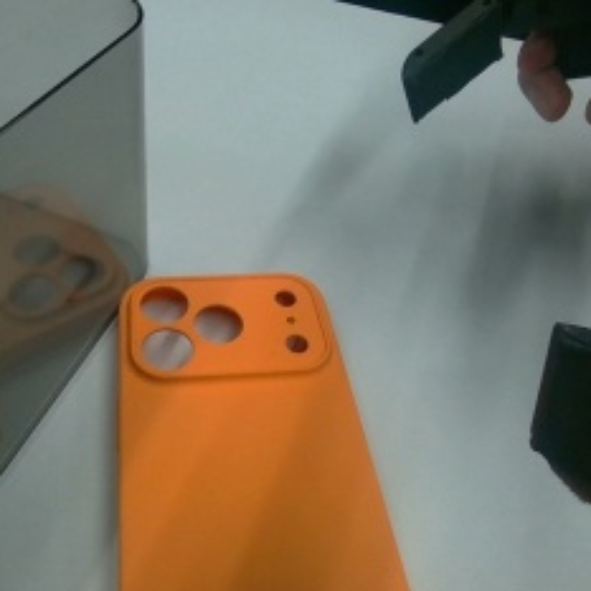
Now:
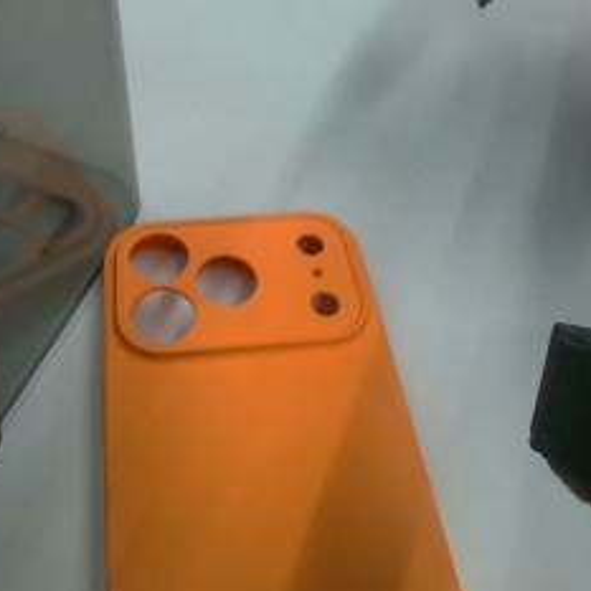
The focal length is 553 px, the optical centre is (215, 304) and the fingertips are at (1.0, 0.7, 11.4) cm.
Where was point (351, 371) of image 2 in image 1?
[317, 395]
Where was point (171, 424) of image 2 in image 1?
[172, 433]
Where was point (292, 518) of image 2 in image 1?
[269, 512]
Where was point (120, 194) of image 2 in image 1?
[132, 256]
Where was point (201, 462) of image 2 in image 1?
[196, 464]
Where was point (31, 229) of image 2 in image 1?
[60, 280]
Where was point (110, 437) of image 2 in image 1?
[123, 443]
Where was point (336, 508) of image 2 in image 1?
[304, 508]
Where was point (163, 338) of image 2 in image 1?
[168, 366]
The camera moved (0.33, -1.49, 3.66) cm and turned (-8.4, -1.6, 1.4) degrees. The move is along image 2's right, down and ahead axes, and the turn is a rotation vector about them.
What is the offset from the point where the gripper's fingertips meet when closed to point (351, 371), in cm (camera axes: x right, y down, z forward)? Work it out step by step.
Same point in image 1: (317, 395)
Lens distortion: small
Corrected for the turn = (317, 395) rotated by (8.4, 1.6, -1.4) degrees = (333, 311)
Shift in y = 311 - 371 = -60 px
Pixels from centre = 311 - 304 = 7 px
Depth = (focal length × move down - pixels from centre × move ahead) / shift = (553 × (-1.49) - 7 × 3.66) / (-60) = (-823.97 - 25.62) / (-60) = -849.59 / (-60) = 14.2 cm
Right of the camera = (x - centre x) × depth / focal length = (351 - 215) × 14.2 / 553 = 3.5 cm
Down from the camera = (y - centre y) × depth / focal length = (371 - 304) × 14.2 / 553 = 1.7 cm
Offset = (right, down, depth) - fingertips = (3.5, 1.7, 14.2) - (1.0, 0.7, 11.4) = (2.5, 1.0, 2.8) cm
Between the fingers? no
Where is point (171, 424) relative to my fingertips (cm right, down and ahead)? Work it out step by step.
Same point in image 1: (172, 433)
Lens distortion: small
Corrected for the turn = (172, 433) rotated by (8.4, 1.6, -1.4) degrees = (190, 350)
Shift in y = 350 - 424 = -74 px
Pixels from centre = 350 - 304 = 46 px
Depth = (focal length × move down - pixels from centre × move ahead) / shift = (553 × (-1.49) - 46 × 3.66) / (-74) = (-823.97 - 168.36) / (-74) = -992.33 / (-74) = 13.4 cm
Right of the camera = (x - centre x) × depth / focal length = (171 - 215) × 13.4 / 553 = -1.1 cm
Down from the camera = (y - centre y) × depth / focal length = (424 - 304) × 13.4 / 553 = 2.9 cm
Offset = (right, down, depth) - fingertips = (-1.1, 2.9, 13.4) - (1.0, 0.7, 11.4) = (-2.1, 2.2, 2.0) cm
Between the fingers? no
